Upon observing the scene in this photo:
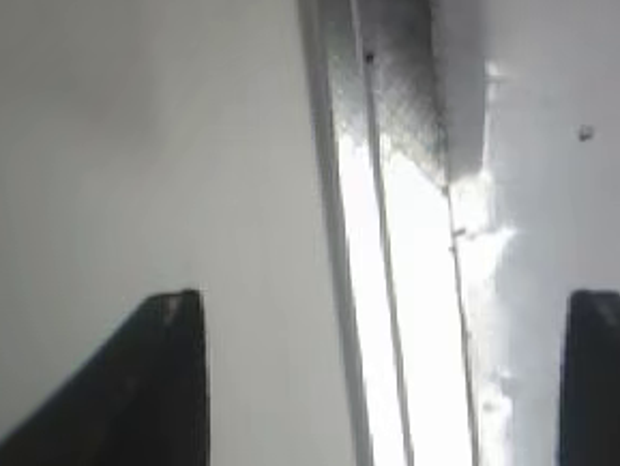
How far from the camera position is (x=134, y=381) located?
99 millimetres

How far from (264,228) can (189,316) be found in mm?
53

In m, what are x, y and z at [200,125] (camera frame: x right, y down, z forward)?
(-0.016, -0.016, 0.157)

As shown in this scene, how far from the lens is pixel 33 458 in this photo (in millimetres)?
88

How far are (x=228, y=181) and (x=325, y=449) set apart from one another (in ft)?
0.168

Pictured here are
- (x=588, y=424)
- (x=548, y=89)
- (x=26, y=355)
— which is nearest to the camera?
(x=588, y=424)

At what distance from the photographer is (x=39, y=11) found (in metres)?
0.148

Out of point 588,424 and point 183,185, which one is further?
point 183,185

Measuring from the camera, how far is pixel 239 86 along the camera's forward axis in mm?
154

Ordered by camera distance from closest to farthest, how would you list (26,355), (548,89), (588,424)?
(588,424) < (548,89) < (26,355)

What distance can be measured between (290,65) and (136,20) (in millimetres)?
23

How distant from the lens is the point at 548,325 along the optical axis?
6.64 inches

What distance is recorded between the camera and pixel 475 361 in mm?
171

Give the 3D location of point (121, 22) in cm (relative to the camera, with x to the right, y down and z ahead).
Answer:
(-2.7, -3.0, 15.0)

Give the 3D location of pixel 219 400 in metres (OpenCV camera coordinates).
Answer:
(-0.015, 0.027, 0.178)

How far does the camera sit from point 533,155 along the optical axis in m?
0.156

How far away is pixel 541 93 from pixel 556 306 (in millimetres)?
35

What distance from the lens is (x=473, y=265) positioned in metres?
0.164

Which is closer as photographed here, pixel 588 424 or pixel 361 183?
pixel 588 424

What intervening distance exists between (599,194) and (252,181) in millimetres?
53

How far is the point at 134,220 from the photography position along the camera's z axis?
6.41 inches
